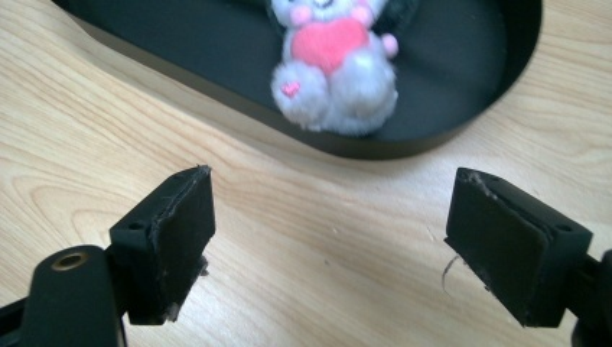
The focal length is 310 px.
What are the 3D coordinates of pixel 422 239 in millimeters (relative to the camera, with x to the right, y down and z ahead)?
(57, 32, 153)

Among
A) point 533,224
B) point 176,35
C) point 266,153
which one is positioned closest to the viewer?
point 533,224

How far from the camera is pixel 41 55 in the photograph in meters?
0.20

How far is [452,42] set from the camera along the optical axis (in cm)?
17.8

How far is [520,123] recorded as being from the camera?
16.4 centimetres

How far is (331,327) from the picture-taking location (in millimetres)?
146

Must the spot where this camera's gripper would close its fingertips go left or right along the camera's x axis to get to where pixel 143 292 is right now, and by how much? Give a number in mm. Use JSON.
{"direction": "left", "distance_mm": 43}

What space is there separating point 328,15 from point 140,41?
12.7 centimetres

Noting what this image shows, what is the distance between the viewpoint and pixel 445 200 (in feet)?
0.52

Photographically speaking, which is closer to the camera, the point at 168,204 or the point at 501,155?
the point at 168,204

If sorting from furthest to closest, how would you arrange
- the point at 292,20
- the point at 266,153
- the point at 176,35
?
1. the point at 176,35
2. the point at 266,153
3. the point at 292,20

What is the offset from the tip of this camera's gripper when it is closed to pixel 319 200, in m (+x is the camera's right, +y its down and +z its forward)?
(-0.002, 0.007, 0.049)

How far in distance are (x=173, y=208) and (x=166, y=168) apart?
112mm

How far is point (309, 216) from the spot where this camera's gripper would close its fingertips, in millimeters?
51

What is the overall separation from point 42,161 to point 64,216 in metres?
0.04

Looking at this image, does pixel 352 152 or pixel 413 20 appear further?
pixel 413 20

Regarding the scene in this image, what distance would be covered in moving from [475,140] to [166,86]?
0.579ft

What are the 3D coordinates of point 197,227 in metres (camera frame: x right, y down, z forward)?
(-0.029, 0.014, 0.083)

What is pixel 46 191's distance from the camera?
6.85 inches

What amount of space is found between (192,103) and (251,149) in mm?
47

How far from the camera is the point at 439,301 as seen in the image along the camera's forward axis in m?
0.14

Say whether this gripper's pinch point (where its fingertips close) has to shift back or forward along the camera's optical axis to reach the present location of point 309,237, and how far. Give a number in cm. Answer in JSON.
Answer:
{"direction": "forward", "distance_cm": 4.5}

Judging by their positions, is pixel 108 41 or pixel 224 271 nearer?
pixel 224 271

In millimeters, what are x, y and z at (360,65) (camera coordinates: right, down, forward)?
(22, -43, 125)

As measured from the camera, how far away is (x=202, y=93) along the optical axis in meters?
0.18

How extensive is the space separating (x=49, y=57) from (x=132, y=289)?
207 mm

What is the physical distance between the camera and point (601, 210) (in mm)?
150
